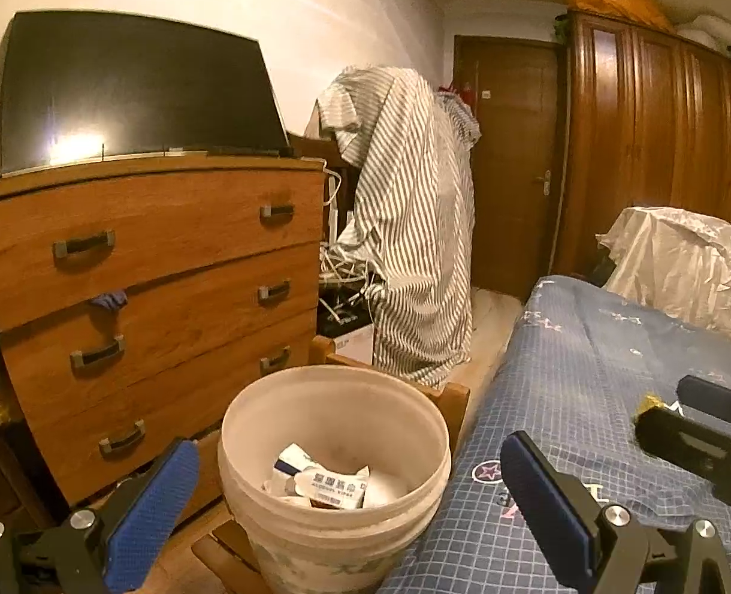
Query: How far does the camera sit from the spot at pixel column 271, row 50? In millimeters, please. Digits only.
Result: 1069
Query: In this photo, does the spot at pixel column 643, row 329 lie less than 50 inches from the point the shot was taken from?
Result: Yep
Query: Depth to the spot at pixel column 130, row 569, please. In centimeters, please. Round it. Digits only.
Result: 5
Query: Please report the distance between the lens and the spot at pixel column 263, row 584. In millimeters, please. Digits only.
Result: 356
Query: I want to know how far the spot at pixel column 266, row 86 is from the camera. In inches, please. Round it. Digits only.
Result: 39
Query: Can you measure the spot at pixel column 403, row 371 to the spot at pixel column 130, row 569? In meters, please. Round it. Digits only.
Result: 1.31
